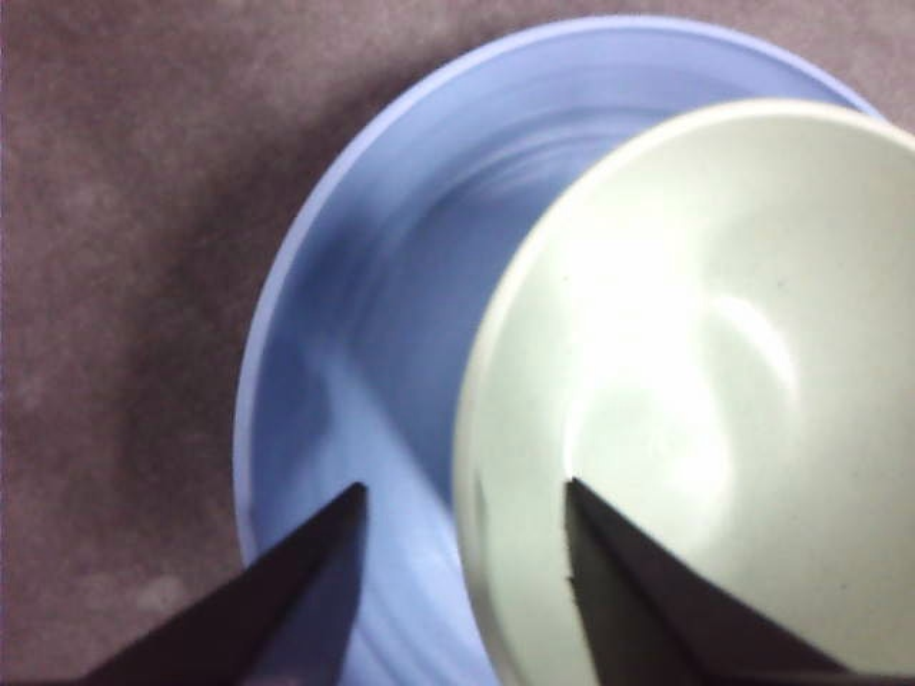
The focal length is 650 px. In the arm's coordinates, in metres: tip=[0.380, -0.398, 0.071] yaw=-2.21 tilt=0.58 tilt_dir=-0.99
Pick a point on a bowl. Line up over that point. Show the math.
Bowl: pixel (686, 402)
Spot straight below the gripper: (473, 499)
Gap right in the image ~ 0.063 m
Gap up in the image ~ 0.022 m
Image right, in the arm's axes = (cos(yaw), sin(yaw)) = (cos(-2.21), sin(-2.21)) = (-0.597, -0.803)
Image up, in the arm's axes = (-sin(yaw), cos(yaw)) = (0.803, -0.597)
Move = gap right * image right + gap up * image up = 0.063 * (-0.597, -0.803) + 0.022 * (0.803, -0.597) = (-0.020, -0.064) m
Target = tip + move = (0.380, -0.398) + (-0.020, -0.064) = (0.360, -0.462) m
Length of the move = sqrt((-0.020)**2 + (-0.064)**2) = 0.067 m
Already lined up (within 0.02 m)? 0.067 >= 0.02, so no
